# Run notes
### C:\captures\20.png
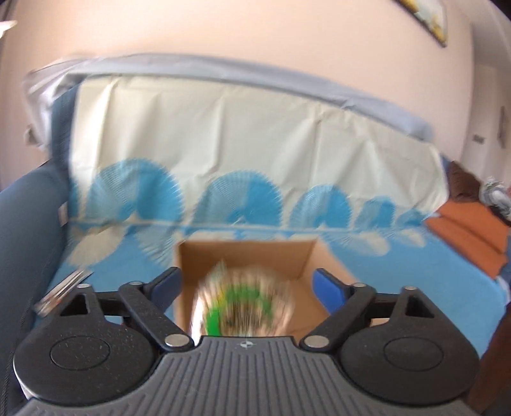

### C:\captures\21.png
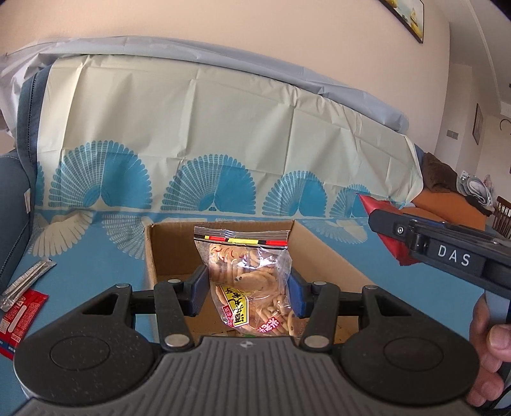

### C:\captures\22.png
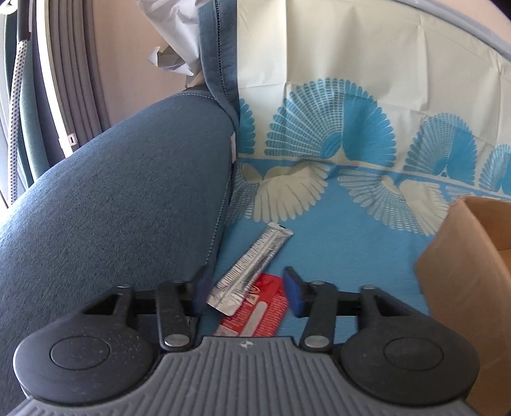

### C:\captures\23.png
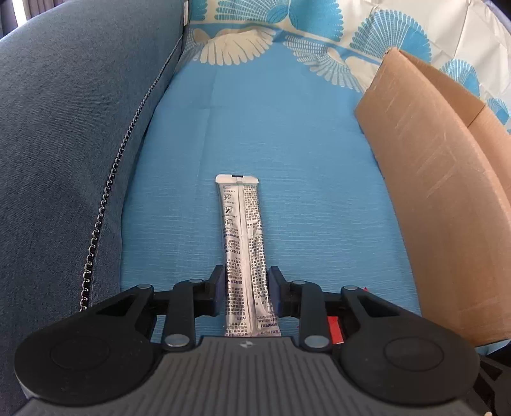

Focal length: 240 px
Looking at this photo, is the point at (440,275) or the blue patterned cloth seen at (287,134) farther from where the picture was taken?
In terms of distance to the camera, between the point at (440,275) and the blue patterned cloth seen at (287,134) the larger belongs to the blue patterned cloth seen at (287,134).
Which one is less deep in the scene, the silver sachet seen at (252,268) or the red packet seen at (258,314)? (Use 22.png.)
The silver sachet seen at (252,268) and the red packet seen at (258,314) differ in depth, and the closer of them is the red packet.
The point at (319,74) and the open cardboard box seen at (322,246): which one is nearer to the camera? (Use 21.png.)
Comparing the point at (319,74) with the open cardboard box seen at (322,246), the nearer to the camera is the open cardboard box seen at (322,246).
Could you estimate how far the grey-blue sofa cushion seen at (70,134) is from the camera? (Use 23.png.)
The grey-blue sofa cushion seen at (70,134) lies at roughly 10.5 cm from the camera.
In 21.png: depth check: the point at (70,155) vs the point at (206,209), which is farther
Of the point at (70,155) and the point at (206,209), the more remote from the camera is the point at (206,209).
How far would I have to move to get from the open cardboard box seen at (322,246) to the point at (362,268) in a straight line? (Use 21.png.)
The distance of the open cardboard box seen at (322,246) from the point at (362,268) is about 28.6 cm.
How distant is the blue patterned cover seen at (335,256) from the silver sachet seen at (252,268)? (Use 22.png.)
Measured point to point, the silver sachet seen at (252,268) and the blue patterned cover seen at (335,256) are 11.7 cm apart.
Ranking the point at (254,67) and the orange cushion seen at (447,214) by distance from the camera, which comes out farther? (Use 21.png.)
Comparing how far the point at (254,67) and the orange cushion seen at (447,214) are from the camera, the farther is the orange cushion seen at (447,214).
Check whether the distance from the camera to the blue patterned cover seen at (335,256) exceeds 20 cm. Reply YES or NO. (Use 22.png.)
YES.
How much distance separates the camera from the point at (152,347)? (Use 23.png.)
Measured from the camera, the point at (152,347) is 5.4 cm away.
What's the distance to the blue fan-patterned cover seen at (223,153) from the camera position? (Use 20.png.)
From the lens, the blue fan-patterned cover seen at (223,153) is about 61.6 cm away.
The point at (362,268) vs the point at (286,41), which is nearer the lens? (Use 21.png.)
Of the point at (362,268) and the point at (286,41), the shallower in depth is the point at (362,268).
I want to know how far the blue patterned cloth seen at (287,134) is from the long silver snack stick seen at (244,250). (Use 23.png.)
The distance of the blue patterned cloth seen at (287,134) from the long silver snack stick seen at (244,250) is about 15.8 cm.
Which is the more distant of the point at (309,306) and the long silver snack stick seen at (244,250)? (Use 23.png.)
Of the point at (309,306) and the long silver snack stick seen at (244,250), the more remote from the camera is the long silver snack stick seen at (244,250).
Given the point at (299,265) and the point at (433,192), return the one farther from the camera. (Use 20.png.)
From the camera's viewpoint, the farther of the point at (299,265) and the point at (433,192) is the point at (433,192).
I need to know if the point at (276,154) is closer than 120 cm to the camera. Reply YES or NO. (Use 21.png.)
YES.
